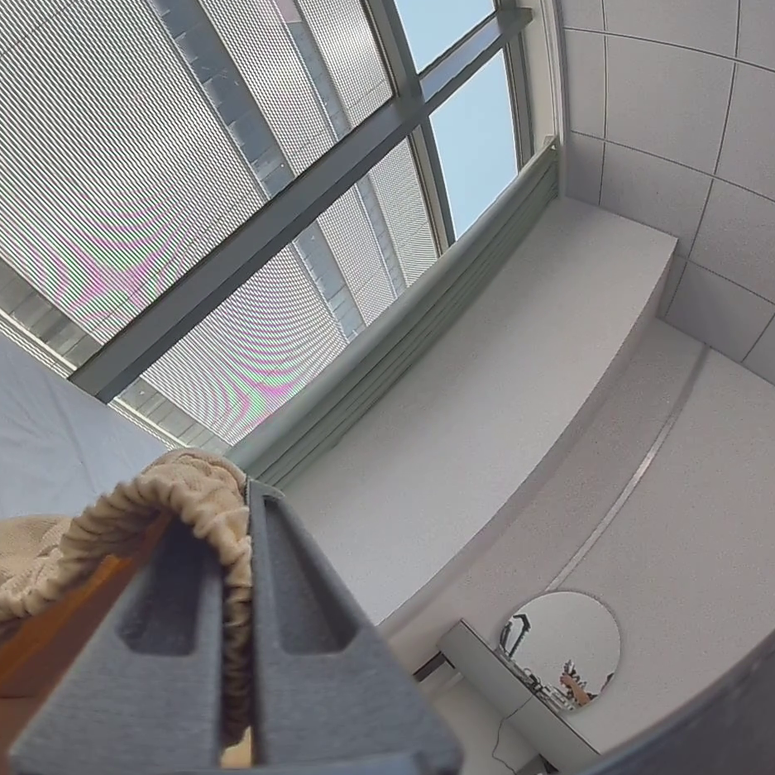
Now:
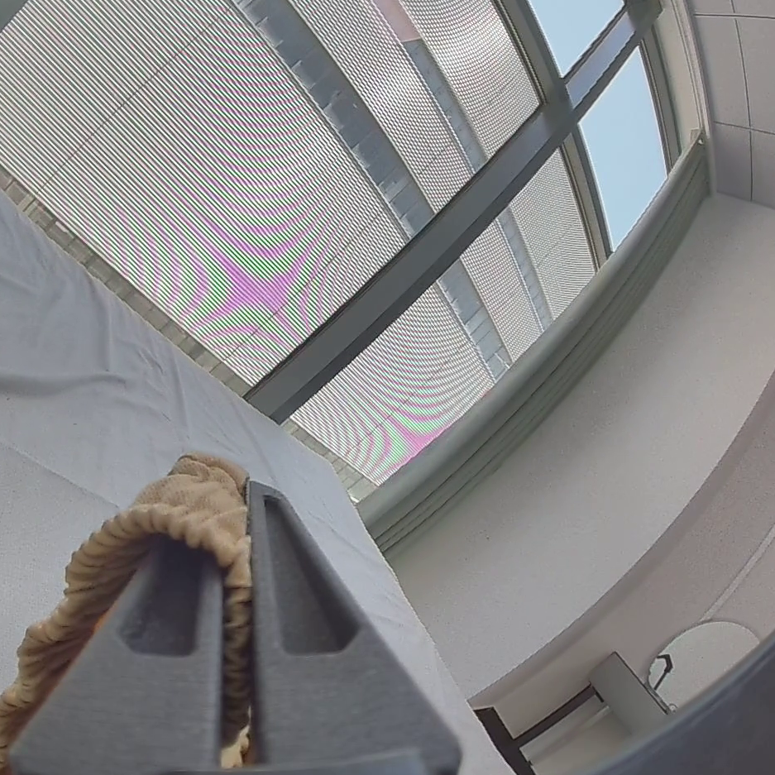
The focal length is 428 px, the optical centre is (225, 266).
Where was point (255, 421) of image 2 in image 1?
[74, 401]
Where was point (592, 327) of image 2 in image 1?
[431, 312]
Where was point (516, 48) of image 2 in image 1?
[373, 36]
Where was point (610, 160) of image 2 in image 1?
[457, 155]
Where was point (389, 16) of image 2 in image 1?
out of view
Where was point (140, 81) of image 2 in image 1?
out of view
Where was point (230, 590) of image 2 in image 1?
on the gripper
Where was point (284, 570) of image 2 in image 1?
on the gripper
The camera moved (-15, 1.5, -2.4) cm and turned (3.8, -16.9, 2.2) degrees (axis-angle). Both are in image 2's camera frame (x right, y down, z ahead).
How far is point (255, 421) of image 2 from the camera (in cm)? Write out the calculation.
Same point in image 1: (74, 401)
Lens distortion: too large to triangulate
Estimated depth ≈ 123.6 cm
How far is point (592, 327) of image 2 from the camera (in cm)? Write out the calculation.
Same point in image 1: (431, 312)
Lens distortion: too large to triangulate
Estimated depth ≈ 155.3 cm
